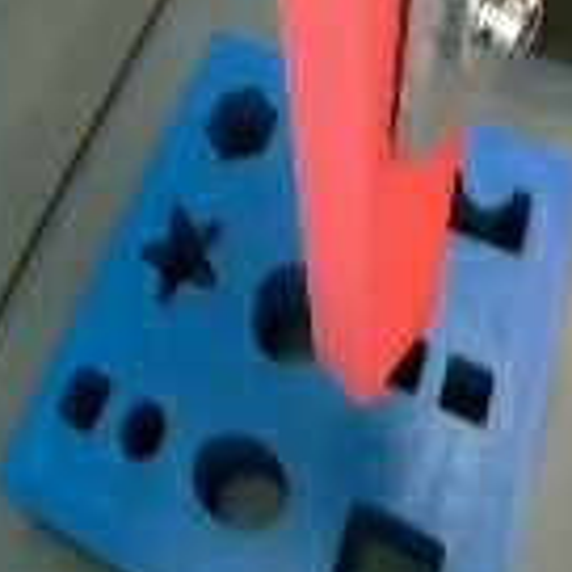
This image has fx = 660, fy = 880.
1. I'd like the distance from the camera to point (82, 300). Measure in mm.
352
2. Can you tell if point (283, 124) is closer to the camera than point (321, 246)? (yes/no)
No.
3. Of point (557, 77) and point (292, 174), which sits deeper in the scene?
point (557, 77)
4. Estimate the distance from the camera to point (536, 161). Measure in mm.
349
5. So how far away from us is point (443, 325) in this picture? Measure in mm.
322
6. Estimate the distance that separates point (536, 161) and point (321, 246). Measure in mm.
209
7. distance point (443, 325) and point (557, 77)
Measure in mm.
193
